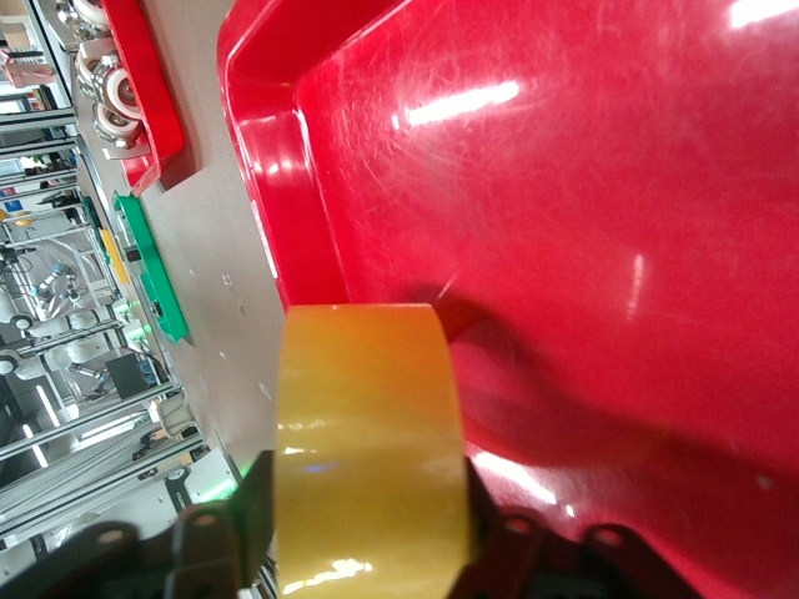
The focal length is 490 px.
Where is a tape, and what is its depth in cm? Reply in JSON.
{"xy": [370, 426], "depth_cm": 12.0}
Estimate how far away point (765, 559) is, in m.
0.11
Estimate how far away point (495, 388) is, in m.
0.18
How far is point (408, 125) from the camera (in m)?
0.17
